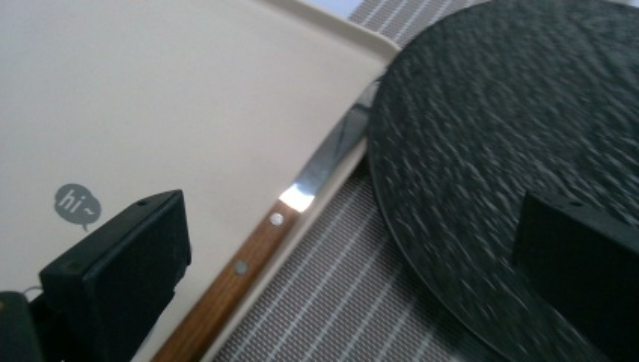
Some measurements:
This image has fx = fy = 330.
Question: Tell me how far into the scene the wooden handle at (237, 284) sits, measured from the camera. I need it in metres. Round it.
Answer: 0.14 metres

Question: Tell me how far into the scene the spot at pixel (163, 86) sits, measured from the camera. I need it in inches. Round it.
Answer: 8 inches

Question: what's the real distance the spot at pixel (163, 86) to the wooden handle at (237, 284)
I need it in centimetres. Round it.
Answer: 14 centimetres

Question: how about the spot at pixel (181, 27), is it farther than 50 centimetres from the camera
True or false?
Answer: False

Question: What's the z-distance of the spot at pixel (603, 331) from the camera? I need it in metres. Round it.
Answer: 0.07 metres

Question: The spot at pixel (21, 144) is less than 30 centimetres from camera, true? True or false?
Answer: True

